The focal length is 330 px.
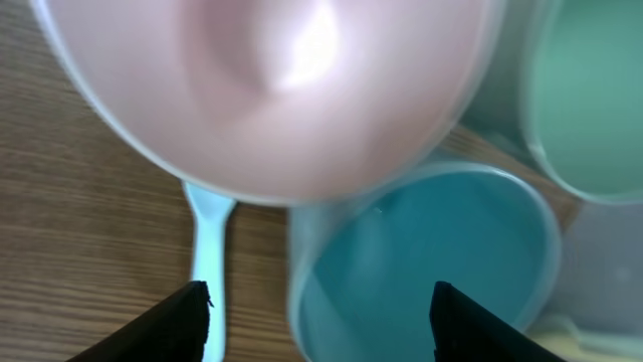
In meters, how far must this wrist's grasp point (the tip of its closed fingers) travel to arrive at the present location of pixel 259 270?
0.087

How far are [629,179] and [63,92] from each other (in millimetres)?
194

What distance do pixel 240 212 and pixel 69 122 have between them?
78 millimetres

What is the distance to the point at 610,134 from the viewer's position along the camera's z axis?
10.6cm

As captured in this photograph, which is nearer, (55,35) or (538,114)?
(55,35)

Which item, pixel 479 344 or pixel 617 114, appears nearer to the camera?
pixel 479 344

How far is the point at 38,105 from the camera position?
124 millimetres

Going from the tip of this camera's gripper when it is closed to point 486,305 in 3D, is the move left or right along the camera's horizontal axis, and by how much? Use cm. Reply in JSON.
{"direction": "right", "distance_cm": 5.6}

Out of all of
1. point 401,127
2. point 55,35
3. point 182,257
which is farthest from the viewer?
point 182,257

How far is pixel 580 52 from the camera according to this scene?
0.122m

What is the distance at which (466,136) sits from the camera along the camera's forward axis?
0.553 feet

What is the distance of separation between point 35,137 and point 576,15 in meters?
0.214

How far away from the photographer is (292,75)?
0.433 feet

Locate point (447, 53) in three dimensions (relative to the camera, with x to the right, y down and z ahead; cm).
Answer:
(2.6, -2.7, 6.8)

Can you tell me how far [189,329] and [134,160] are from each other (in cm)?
8.8

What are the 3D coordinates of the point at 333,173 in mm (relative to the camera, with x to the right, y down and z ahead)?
(2, -2, 73)

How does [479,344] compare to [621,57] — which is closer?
[479,344]

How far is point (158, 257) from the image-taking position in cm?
16.0

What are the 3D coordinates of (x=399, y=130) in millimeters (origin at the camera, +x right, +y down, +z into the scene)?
(18, -12, 74)

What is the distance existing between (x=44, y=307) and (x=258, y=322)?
105 mm

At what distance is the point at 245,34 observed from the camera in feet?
0.406

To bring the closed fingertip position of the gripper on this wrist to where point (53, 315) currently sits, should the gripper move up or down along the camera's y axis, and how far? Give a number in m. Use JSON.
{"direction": "down", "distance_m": 0.032}

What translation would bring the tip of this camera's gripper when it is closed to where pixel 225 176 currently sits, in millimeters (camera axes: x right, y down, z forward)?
(-19, -35, -29)

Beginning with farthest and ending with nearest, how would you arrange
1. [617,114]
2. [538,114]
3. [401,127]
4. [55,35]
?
1. [538,114]
2. [617,114]
3. [401,127]
4. [55,35]

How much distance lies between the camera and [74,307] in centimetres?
16.1

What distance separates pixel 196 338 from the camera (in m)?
0.086

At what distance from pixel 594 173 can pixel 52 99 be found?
192 mm
